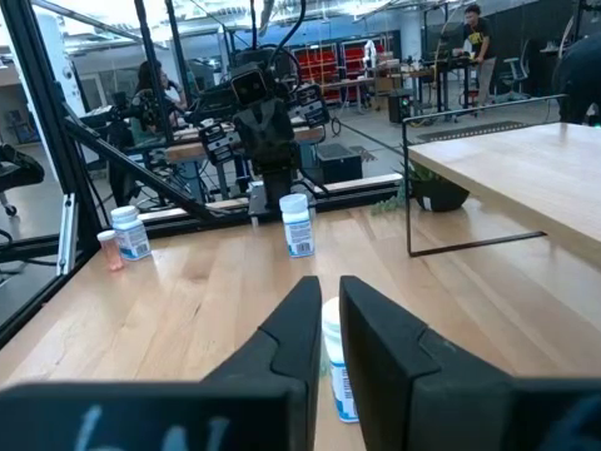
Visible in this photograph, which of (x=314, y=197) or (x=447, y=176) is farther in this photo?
(x=314, y=197)

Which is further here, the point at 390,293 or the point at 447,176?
the point at 390,293

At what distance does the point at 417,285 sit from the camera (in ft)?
1.492

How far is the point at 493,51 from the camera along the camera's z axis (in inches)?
151.66

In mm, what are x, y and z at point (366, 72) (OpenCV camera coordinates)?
(654, -1531, 4015)

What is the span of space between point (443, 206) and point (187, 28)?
130.76 inches

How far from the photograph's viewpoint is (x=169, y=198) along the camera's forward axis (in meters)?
0.783

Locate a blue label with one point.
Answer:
[343,392]

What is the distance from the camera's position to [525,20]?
11.516 feet

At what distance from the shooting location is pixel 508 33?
3668mm

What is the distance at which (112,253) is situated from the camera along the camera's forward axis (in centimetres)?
63.4

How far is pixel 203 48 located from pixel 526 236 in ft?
11.230

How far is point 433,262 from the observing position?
0.496 meters

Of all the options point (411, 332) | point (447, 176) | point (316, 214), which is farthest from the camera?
point (316, 214)

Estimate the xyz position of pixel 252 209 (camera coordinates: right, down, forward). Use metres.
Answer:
(-0.089, -0.029, 0.743)

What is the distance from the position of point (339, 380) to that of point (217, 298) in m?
0.241

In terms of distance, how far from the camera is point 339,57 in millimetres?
3961

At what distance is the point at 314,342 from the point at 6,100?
4229 mm
